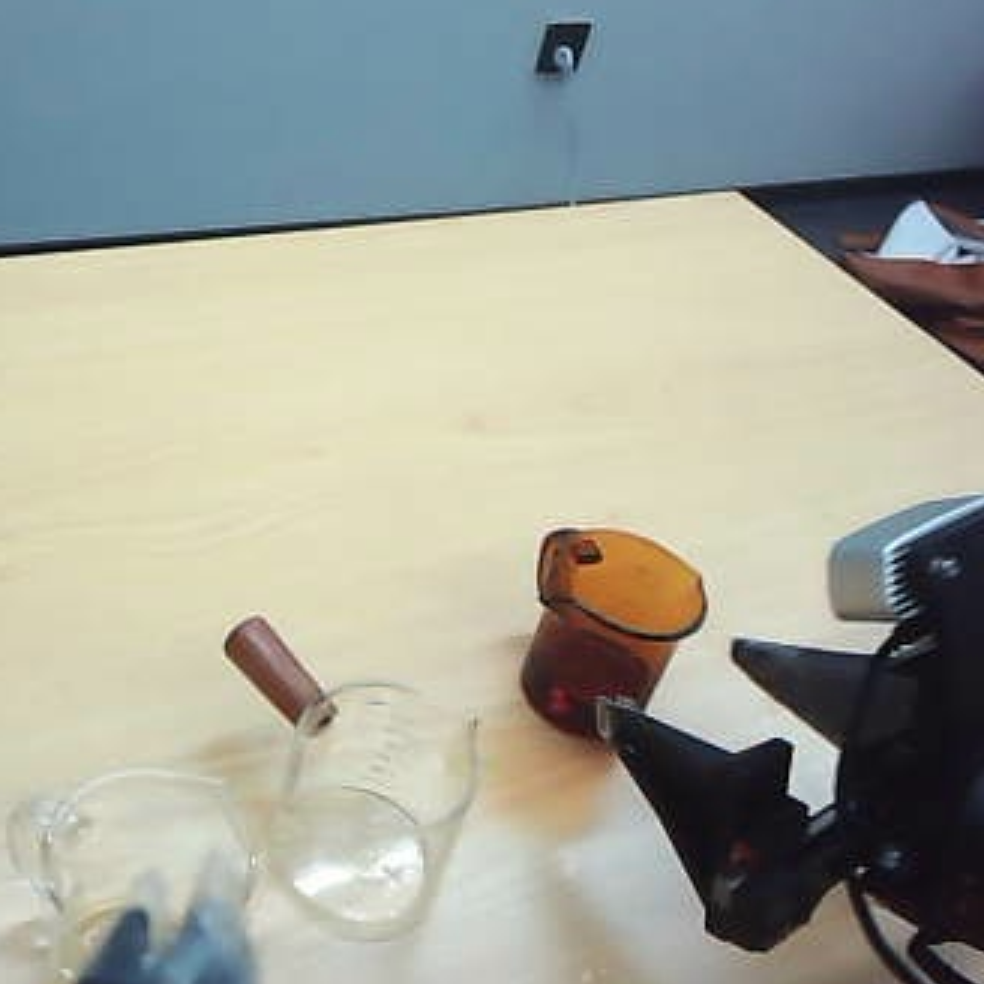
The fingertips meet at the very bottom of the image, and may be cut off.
The Euclidean distance from the gripper fingertips to the cup at pixel x=379, y=778 is forty-one centimetres.
